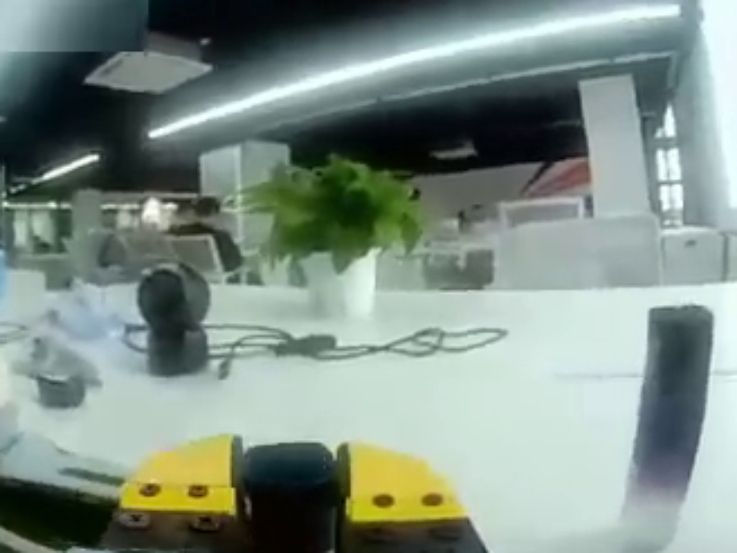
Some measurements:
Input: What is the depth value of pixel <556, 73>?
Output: Its depth is about 164.4 in.
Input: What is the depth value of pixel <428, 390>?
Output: Its depth is about 19.3 in.
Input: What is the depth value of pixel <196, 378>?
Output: Its depth is about 20.9 in.
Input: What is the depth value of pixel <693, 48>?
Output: Its depth is about 127.0 in.
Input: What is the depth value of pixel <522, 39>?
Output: Its depth is about 136.7 in.
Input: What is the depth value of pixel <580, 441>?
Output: Its depth is about 12.9 in.
